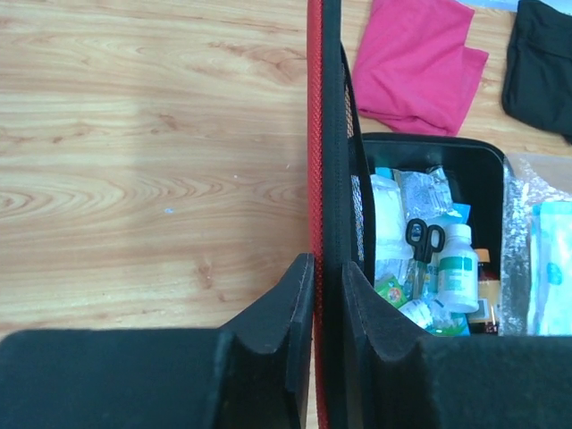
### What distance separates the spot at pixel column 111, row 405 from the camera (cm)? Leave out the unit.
3.2

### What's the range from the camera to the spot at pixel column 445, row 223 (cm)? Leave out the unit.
45.2

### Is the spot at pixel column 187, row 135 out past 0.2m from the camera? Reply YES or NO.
YES

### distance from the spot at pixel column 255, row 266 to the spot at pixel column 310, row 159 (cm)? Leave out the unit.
29.7

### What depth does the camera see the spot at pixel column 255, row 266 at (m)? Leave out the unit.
0.435

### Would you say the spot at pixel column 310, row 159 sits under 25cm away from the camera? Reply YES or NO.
YES

